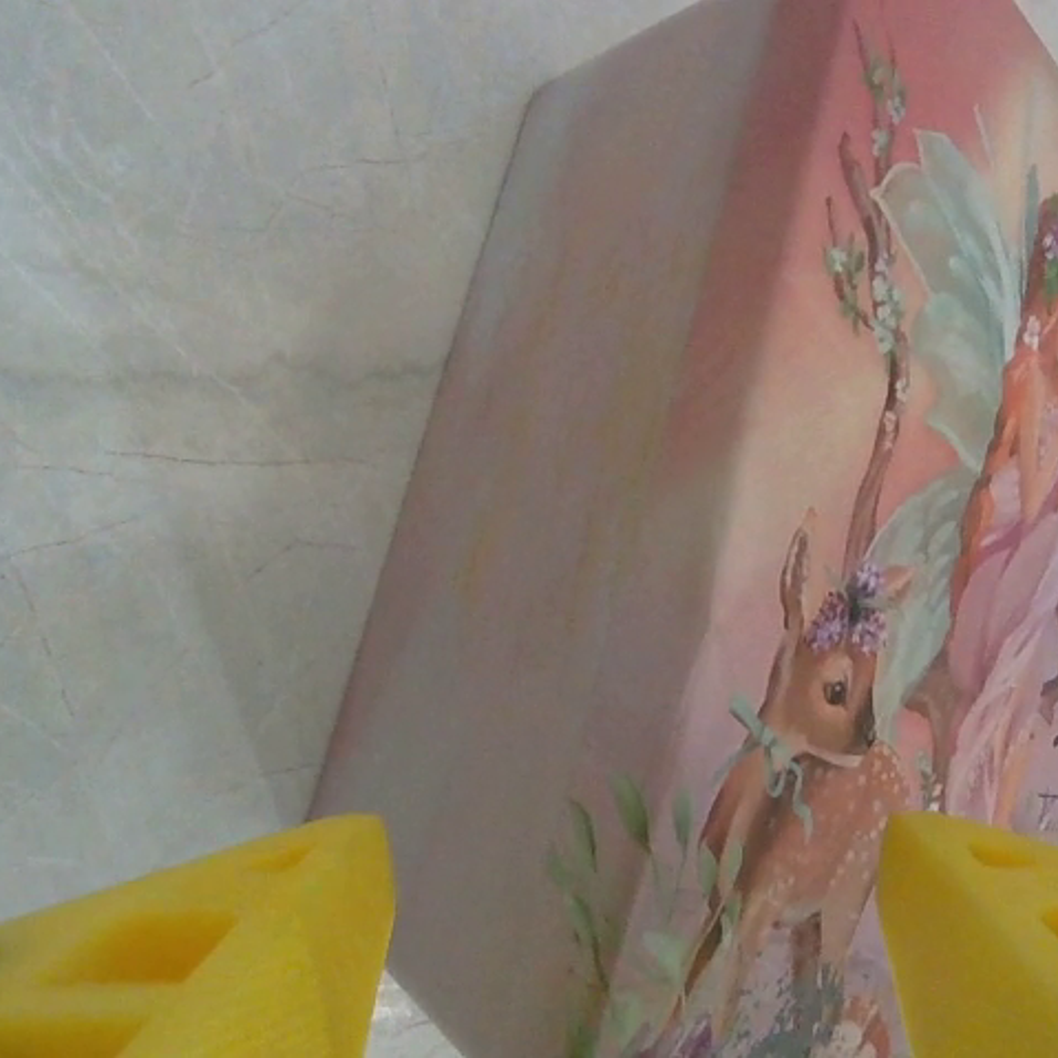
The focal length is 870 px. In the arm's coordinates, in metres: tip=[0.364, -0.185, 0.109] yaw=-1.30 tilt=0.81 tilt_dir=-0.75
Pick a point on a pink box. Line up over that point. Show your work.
Pink box: at (853, 489)
Where the gripper would land: (485, 786)
Offset right in the image ≈ 0.040 m
Offset up in the image ≈ 0.039 m
Image right, in the arm's axes = (cos(yaw), sin(yaw)) = (cos(-1.30), sin(-1.30)) = (0.267, -0.964)
Image up, in the arm's axes = (-sin(yaw), cos(yaw)) = (0.964, 0.267)
Move = offset right * image right + offset up * image up = 0.040 * (0.267, -0.964) + 0.039 * (0.964, 0.267) = (0.048, -0.028) m
Goal = tip + move = (0.364, -0.185) + (0.048, -0.028) = (0.412, -0.213) m
Length of the move = sqrt(0.048^2 + (-0.028)^2) = 0.056 m
Already lined up (within 0.02 m)? 0.056 >= 0.02, so no
